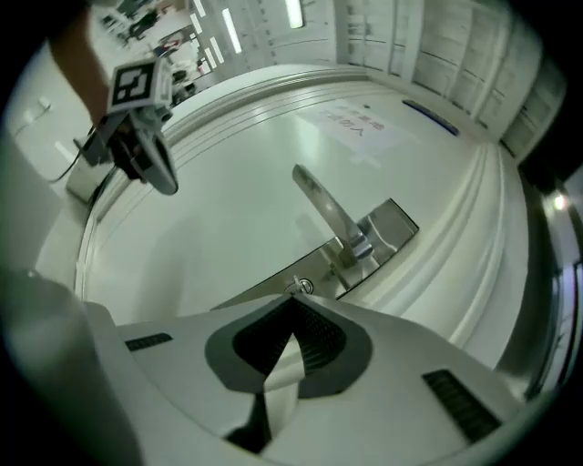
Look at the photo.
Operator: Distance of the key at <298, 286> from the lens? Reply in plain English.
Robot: The depth of the key at <298, 286> is 16.8cm.
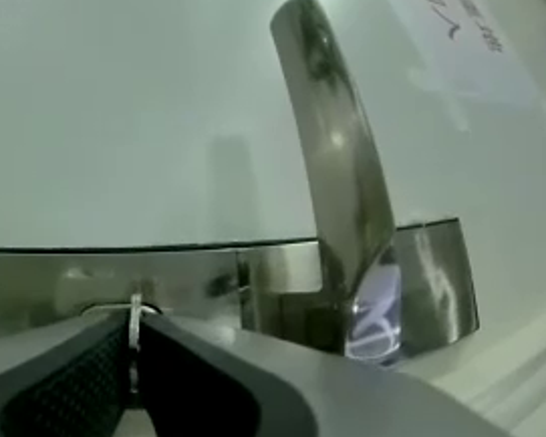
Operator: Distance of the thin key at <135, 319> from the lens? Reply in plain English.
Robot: The depth of the thin key at <135, 319> is 9.7cm.
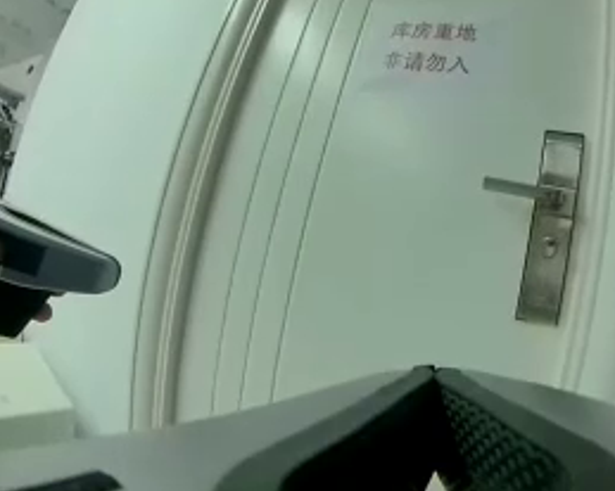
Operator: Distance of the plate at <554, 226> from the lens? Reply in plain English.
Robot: The depth of the plate at <554, 226> is 50.4cm.
